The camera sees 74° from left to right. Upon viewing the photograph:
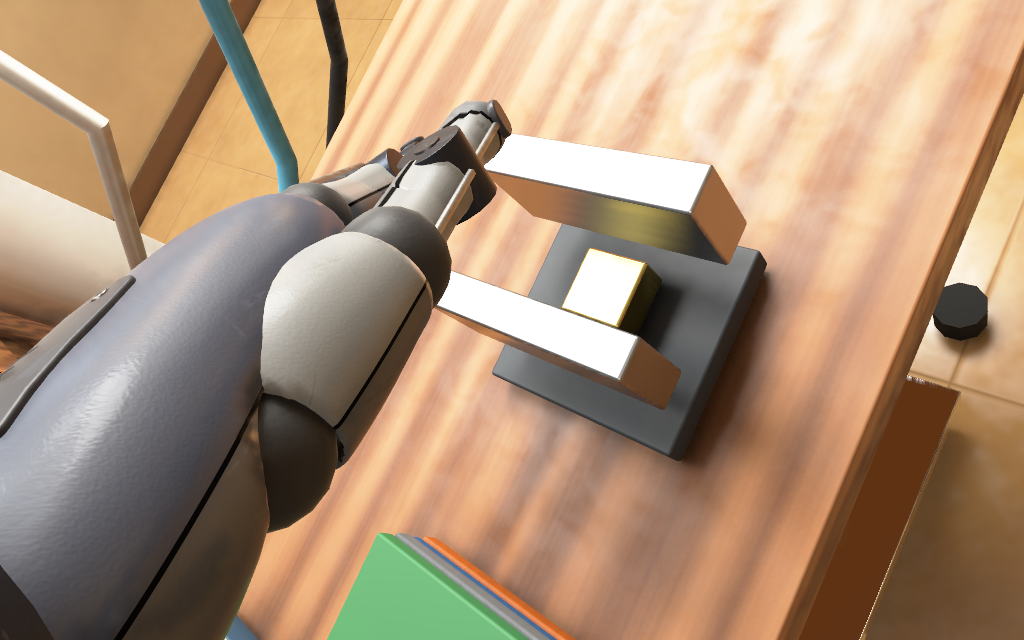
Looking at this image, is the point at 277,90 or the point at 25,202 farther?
the point at 277,90

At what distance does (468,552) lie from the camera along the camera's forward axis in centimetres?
42.1

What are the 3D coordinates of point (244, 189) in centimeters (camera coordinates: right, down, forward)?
(-89.5, -43.7, 228.4)

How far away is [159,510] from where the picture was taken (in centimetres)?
7.4

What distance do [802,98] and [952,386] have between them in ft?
2.634

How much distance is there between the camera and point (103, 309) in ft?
0.316

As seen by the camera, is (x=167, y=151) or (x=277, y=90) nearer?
(x=277, y=90)

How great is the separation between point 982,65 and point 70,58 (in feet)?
8.926

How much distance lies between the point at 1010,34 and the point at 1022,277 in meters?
0.823

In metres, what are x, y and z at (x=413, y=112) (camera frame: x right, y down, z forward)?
(-0.087, -0.182, 0.600)

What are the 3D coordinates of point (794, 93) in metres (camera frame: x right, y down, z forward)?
(0.168, -0.135, 0.406)

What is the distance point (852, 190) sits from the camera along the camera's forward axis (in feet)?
1.207

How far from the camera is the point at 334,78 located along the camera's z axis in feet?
3.903

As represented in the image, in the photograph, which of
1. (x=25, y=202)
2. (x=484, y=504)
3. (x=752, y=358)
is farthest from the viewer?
(x=25, y=202)

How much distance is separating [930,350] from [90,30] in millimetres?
2651

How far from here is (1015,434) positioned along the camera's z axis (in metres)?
0.946

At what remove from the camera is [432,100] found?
59.1 centimetres

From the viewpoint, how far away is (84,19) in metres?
2.306

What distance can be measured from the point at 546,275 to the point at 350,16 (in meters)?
2.176

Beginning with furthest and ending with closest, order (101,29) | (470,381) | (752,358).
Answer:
(101,29) → (470,381) → (752,358)

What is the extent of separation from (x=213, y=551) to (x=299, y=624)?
45.3 centimetres

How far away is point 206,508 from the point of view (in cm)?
7.8

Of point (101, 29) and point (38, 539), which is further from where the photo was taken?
point (101, 29)
